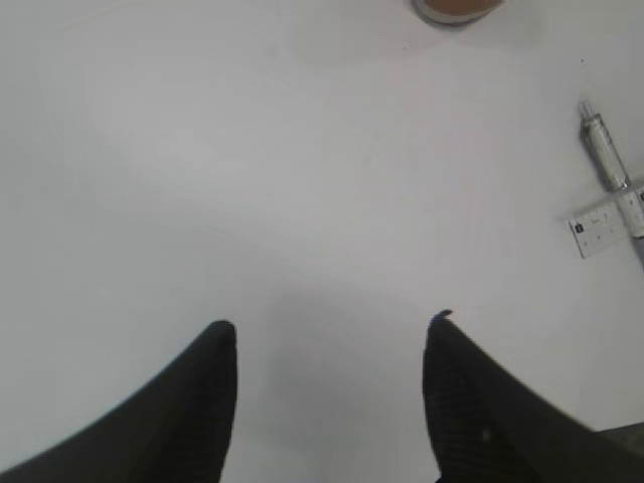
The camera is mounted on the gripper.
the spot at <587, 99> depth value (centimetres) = 32.2
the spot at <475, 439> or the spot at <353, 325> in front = spot at <475, 439>
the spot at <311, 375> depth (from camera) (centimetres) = 30.2
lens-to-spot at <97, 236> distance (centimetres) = 28.0
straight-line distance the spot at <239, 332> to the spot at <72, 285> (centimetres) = 9.7
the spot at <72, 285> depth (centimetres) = 27.9
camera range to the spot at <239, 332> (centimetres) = 29.4
